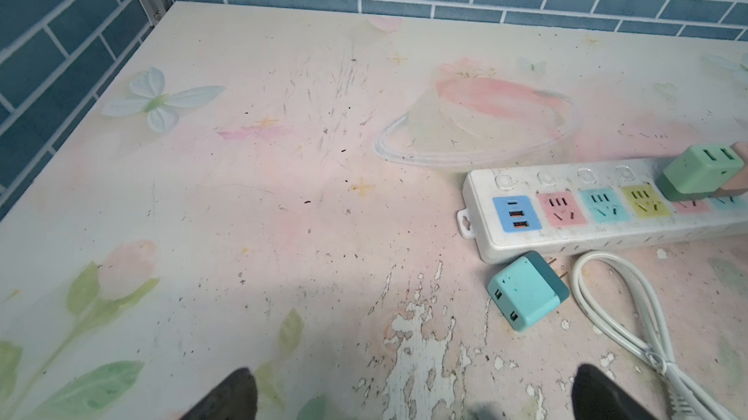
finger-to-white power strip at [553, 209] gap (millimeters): 223
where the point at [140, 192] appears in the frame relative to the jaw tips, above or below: above
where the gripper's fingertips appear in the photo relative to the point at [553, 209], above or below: below
